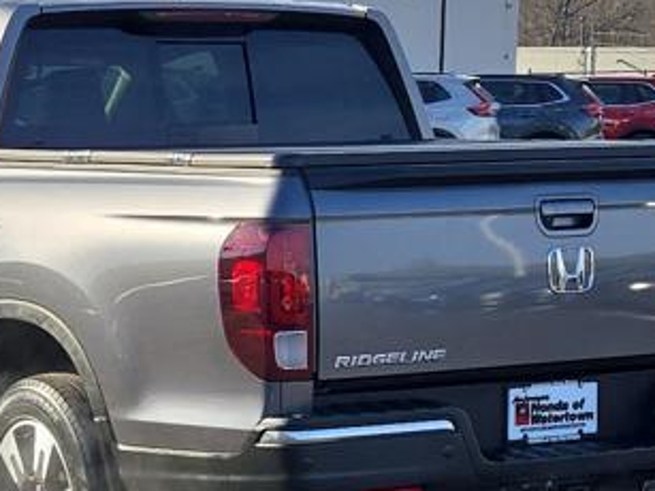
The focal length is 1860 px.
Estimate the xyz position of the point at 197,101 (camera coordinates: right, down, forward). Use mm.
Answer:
(-457, -505, 6552)

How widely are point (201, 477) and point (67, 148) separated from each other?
1.66 m

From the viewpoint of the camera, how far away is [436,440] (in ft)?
16.2

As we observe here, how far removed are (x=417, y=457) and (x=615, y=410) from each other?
2.71ft

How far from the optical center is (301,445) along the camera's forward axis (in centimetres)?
477

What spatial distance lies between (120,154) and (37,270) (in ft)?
1.37

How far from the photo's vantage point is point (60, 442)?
5.33 metres

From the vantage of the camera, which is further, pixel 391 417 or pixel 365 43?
pixel 365 43

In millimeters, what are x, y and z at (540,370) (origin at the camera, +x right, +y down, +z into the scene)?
(601, 353, 5293)

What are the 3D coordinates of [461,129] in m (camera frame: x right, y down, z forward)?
(1.77, -1.53, 24.85)

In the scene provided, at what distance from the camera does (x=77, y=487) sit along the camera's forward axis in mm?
5262

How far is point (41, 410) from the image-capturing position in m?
5.39

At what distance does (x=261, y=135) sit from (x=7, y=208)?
4.26 ft

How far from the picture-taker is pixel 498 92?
30.2 meters

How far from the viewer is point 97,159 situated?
547 cm

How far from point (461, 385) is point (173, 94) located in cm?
186

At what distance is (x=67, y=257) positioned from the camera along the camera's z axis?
5.33m

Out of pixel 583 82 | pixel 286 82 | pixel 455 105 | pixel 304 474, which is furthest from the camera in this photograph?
pixel 583 82

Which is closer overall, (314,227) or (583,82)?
(314,227)

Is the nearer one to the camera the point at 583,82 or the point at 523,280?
the point at 523,280

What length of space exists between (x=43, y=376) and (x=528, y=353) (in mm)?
1438

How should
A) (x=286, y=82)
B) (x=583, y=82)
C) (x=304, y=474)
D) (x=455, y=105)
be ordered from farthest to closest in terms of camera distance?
(x=583, y=82) > (x=455, y=105) > (x=286, y=82) > (x=304, y=474)

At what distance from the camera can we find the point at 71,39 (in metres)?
6.32
